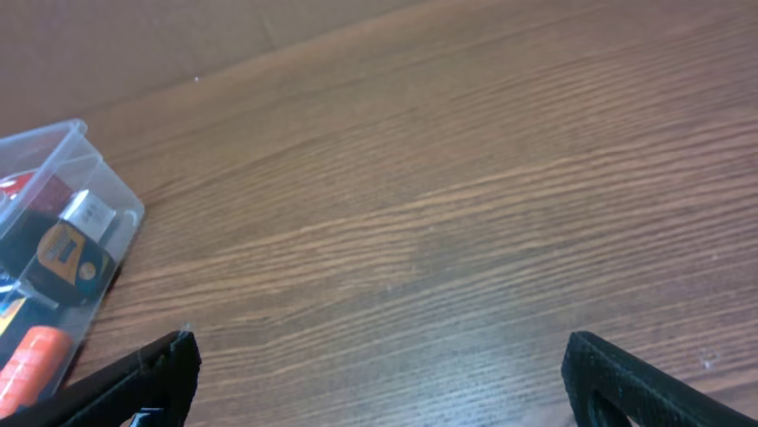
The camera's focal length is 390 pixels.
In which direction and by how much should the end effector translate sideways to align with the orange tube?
left 23.4 centimetres
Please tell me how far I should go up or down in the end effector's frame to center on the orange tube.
down 13.4 centimetres
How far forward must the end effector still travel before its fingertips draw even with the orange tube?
about 11.5 centimetres
